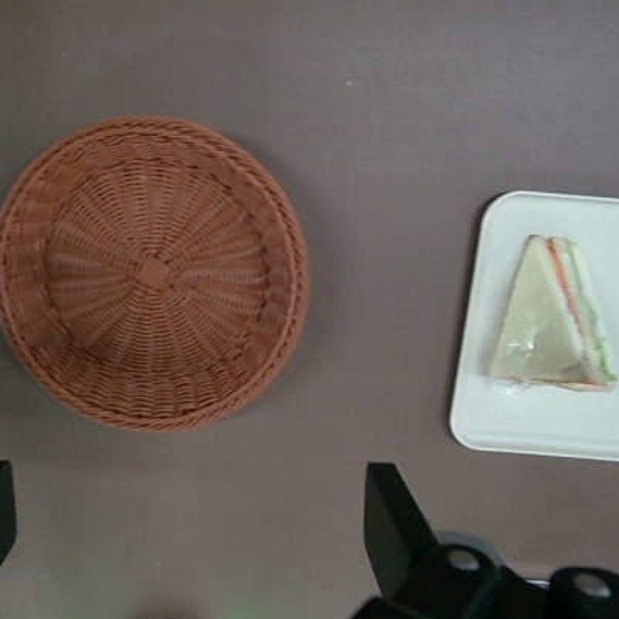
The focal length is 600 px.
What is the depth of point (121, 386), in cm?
58.9
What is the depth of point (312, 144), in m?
0.561
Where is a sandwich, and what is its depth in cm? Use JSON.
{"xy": [551, 340], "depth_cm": 58.6}
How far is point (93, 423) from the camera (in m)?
0.631
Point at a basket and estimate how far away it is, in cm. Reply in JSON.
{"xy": [150, 272], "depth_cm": 58.4}
